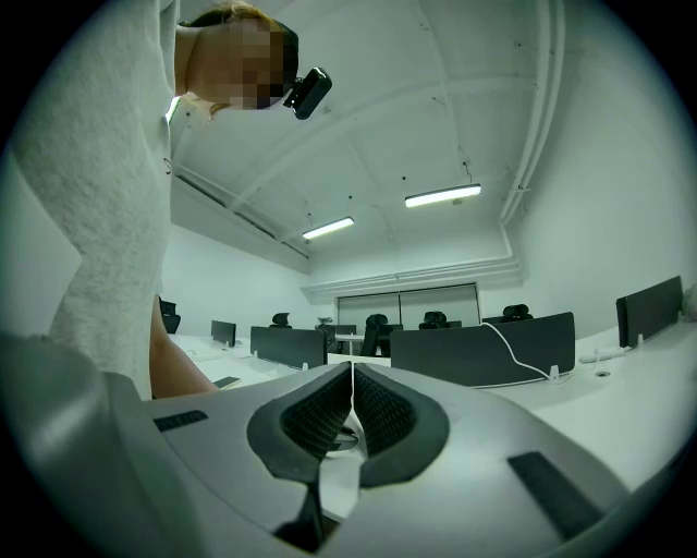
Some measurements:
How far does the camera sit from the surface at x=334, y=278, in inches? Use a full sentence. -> Relative to the camera, the surface at x=334, y=278 sits at a depth of 172.3 in.
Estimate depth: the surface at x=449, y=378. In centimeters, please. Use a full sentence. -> Looking through the camera, the surface at x=449, y=378 is about 53.6 cm away.
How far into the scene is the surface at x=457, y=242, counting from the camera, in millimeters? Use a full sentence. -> The distance from the camera to the surface at x=457, y=242 is 3039 mm.
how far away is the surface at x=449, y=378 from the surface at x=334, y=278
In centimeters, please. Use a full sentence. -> The straight-line distance between the surface at x=334, y=278 and the surface at x=449, y=378 is 394.7 cm.
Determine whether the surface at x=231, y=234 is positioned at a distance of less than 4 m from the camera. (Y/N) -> Y
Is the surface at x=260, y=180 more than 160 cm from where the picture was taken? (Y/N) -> Y
